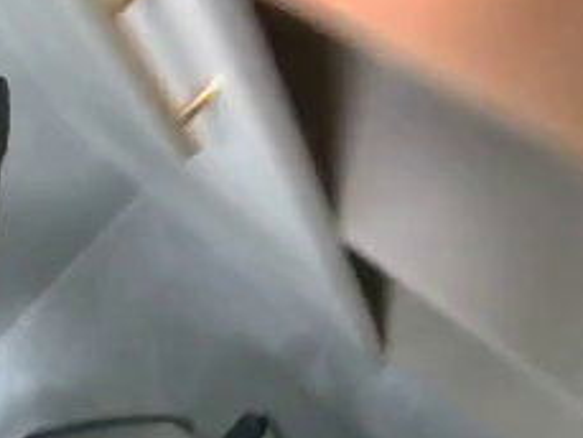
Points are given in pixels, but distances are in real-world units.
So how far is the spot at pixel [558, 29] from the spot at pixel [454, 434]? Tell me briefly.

About 763mm.

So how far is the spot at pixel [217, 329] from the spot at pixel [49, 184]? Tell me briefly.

About 265mm.

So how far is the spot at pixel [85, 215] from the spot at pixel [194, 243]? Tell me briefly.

About 145mm.

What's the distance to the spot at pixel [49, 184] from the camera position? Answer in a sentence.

It's roughly 991mm from the lens.

